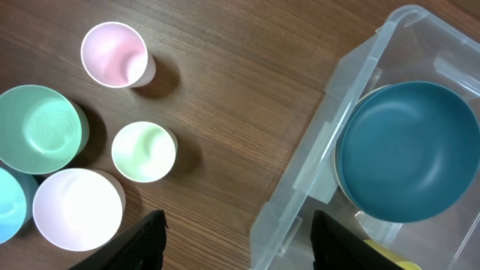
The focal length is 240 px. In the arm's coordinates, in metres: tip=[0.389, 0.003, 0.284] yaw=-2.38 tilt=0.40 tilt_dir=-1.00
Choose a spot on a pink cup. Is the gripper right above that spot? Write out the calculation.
Pink cup: pixel (117, 59)
Where the gripper would land: (224, 144)
Error right in the image ≈ -0.162 m
Error up in the image ≈ 0.128 m
Image right, in the arm's axes = (cos(yaw), sin(yaw)) = (cos(-2.38), sin(-2.38)) = (-0.724, -0.690)
Image up, in the arm's axes = (-sin(yaw), cos(yaw)) = (0.690, -0.724)
Move = error right × image right + error up × image up = -0.162 × (-0.724, -0.690) + 0.128 × (0.690, -0.724) = (0.206, 0.019) m
Goal = tip + move = (0.389, 0.003) + (0.206, 0.019) = (0.595, 0.022) m
Length of the move = √(0.206² + 0.019²) = 0.207 m
Lined up (within 0.02 m)? 0.207 ≥ 0.02, so no
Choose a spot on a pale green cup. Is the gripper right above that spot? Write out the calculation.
Pale green cup: pixel (43, 123)
Where the gripper would land: (224, 144)
Error right in the image ≈ -0.276 m
Error up in the image ≈ 0.031 m
Image right, in the arm's axes = (cos(yaw), sin(yaw)) = (cos(-2.38), sin(-2.38)) = (-0.724, -0.690)
Image up, in the arm's axes = (-sin(yaw), cos(yaw)) = (0.690, -0.724)
Move = error right × image right + error up × image up = -0.276 × (-0.724, -0.690) + 0.031 × (0.690, -0.724) = (0.221, 0.168) m
Goal = tip + move = (0.389, 0.003) + (0.221, 0.168) = (0.610, 0.171) m
Length of the move = √(0.221² + 0.168²) = 0.278 m
Lined up (within 0.02 m)? 0.278 ≥ 0.02, so no
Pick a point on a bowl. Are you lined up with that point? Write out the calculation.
Bowl: pixel (407, 150)
Where the gripper would land: (224, 144)
Error right in the image ≈ 0.292 m
Error up in the image ≈ -0.004 m
Image right, in the arm's axes = (cos(yaw), sin(yaw)) = (cos(-2.38), sin(-2.38)) = (-0.724, -0.690)
Image up, in the arm's axes = (-sin(yaw), cos(yaw)) = (0.690, -0.724)
Move = error right × image right + error up × image up = 0.292 × (-0.724, -0.690) + (-0.004) × (0.690, -0.724) = (-0.214, -0.199) m
Goal = tip + move = (0.389, 0.003) + (-0.214, -0.199) = (0.175, -0.196) m
Length of the move = √((-0.214)² + (-0.199)²) = 0.292 m
Lined up (within 0.02 m)? 0.292 ≥ 0.02, so no
